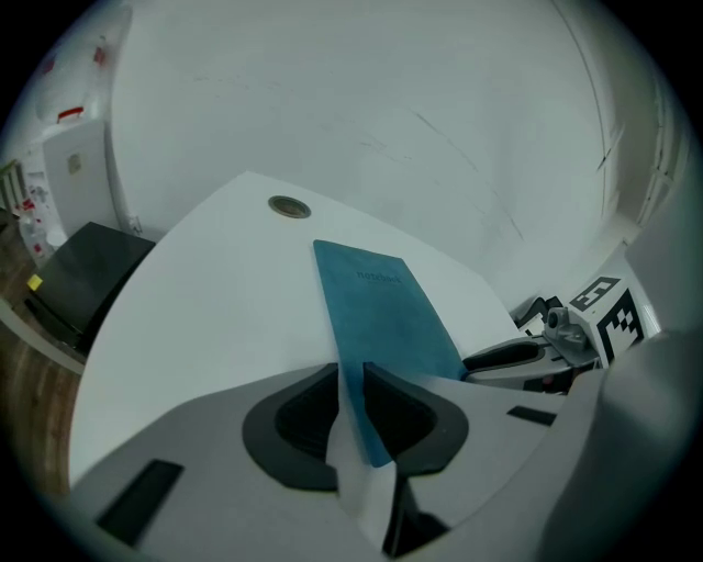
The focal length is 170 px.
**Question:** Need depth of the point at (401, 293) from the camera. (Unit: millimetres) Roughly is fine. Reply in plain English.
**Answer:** Estimated at 194 mm.

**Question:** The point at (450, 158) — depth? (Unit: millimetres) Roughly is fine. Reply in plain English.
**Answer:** 442 mm from the camera.

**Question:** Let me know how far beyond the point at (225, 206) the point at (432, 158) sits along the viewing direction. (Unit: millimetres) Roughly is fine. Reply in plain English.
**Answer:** I'd say 275 mm.

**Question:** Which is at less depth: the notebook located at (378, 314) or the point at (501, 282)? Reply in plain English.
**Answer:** Should be the notebook located at (378, 314).

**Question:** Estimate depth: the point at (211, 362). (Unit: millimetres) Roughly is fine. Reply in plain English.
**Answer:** It's about 76 mm away.

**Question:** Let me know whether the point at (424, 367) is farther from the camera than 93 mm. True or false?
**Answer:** true

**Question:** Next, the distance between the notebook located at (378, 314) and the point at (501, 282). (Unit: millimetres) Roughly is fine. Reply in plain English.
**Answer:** ~1446 mm

